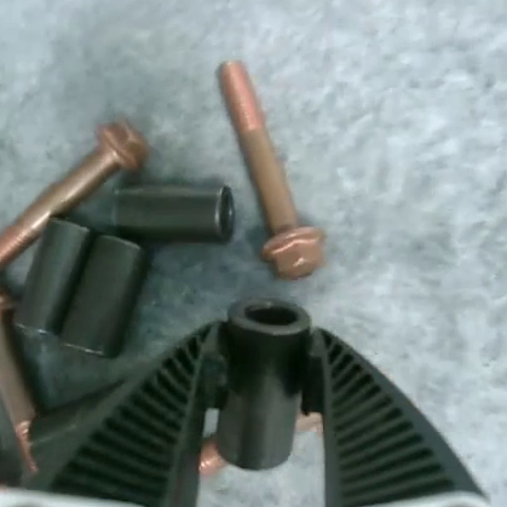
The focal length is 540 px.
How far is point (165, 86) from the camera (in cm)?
18.8
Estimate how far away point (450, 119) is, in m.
0.172
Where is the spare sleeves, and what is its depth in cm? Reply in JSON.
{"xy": [103, 294], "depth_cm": 16.4}
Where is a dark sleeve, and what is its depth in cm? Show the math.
Position in the image: (259, 403)
Edges: (257, 470), (270, 300)
Span in pixels = √((270 - 257)² + (470 - 300)²) = 170 px
True span ≈ 3.9 cm
Depth = focal length × true span / span in pixels = 540 × 3.9 / 170 = 12.4 cm
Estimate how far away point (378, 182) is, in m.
0.170
